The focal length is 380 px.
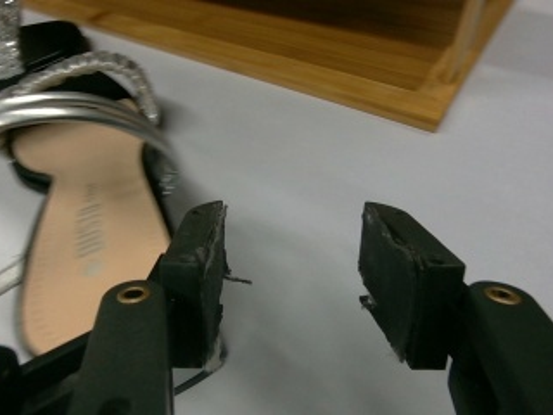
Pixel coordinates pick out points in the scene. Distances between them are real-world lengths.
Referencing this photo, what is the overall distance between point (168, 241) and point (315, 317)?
0.228 ft

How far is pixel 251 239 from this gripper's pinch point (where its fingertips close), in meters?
0.072

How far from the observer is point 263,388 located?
13.9cm

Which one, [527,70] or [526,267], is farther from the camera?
[527,70]

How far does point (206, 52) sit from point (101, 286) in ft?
0.728

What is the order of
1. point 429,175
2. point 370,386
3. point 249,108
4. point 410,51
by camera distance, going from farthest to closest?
point 410,51 → point 249,108 → point 429,175 → point 370,386

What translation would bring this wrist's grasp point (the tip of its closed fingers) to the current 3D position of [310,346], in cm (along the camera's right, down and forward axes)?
(0.9, 4.8, 3.5)

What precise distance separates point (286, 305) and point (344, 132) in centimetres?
11.5

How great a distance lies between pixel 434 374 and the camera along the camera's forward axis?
138 mm

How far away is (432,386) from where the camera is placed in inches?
5.35

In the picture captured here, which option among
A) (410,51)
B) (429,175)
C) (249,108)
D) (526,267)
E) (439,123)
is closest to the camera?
(526,267)

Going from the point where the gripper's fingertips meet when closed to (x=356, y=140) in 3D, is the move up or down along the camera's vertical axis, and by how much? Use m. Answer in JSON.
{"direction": "up", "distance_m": 0.045}

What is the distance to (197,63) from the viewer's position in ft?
0.953

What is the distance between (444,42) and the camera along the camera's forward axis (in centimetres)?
27.3

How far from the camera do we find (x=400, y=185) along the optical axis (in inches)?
7.74

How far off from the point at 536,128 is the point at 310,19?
7.40 inches

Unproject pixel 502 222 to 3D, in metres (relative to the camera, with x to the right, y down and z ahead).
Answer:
(0.104, 0.007, 0.178)

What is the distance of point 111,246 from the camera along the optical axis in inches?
4.85

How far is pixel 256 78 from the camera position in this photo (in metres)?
0.268

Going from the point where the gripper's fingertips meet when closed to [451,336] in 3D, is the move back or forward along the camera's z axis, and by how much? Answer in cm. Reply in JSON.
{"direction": "back", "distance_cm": 3.9}

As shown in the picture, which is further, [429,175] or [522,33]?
[522,33]

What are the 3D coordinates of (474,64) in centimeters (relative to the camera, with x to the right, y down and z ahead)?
(13.2, -9.5, 25.5)

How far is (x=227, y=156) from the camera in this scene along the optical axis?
0.723 feet

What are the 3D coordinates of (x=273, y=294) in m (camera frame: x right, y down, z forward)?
(-0.001, 0.038, 0.163)

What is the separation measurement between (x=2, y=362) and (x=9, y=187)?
205mm

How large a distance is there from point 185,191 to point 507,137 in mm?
181
